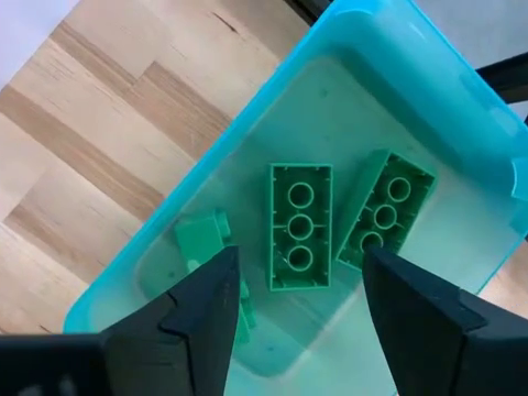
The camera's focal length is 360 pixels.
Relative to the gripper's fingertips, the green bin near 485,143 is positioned 9.4 centimeters to the right, 2.0 centimeters up and 7.7 centimeters forward.
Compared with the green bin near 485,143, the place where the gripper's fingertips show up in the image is lower.
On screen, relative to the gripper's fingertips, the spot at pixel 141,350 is lower.
